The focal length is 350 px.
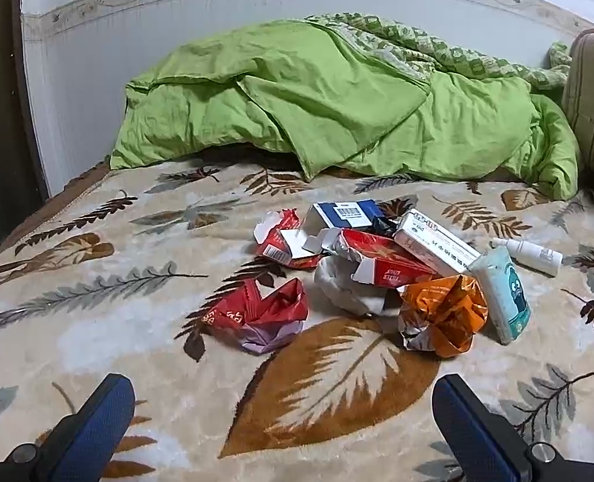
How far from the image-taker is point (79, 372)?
22.2cm

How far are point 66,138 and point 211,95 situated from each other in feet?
2.170

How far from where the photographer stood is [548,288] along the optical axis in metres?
0.327

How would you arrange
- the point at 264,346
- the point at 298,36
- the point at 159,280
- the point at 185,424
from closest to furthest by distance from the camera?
the point at 185,424 < the point at 264,346 < the point at 159,280 < the point at 298,36

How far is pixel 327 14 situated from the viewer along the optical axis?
32.97 inches

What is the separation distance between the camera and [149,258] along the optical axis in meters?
0.381

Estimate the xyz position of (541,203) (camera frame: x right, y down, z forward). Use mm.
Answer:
(499, -88, 592)

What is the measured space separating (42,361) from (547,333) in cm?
45.3

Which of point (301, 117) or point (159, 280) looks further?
point (301, 117)

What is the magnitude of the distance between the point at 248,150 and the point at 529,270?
1.891ft

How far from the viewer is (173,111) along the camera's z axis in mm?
673

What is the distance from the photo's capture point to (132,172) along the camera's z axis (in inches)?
26.79

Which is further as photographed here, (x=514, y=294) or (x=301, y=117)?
(x=301, y=117)

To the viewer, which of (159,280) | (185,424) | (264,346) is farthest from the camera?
(159,280)

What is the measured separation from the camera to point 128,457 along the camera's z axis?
0.164 m

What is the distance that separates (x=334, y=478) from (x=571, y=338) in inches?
10.25

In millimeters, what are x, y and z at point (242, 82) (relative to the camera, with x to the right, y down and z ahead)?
(-101, -306, 623)

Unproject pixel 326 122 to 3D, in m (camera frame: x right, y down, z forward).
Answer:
(0.055, -0.220, 0.622)

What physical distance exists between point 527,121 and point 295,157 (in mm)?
551

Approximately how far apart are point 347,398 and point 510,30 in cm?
122.1

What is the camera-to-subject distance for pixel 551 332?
0.857ft

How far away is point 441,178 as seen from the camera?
665mm
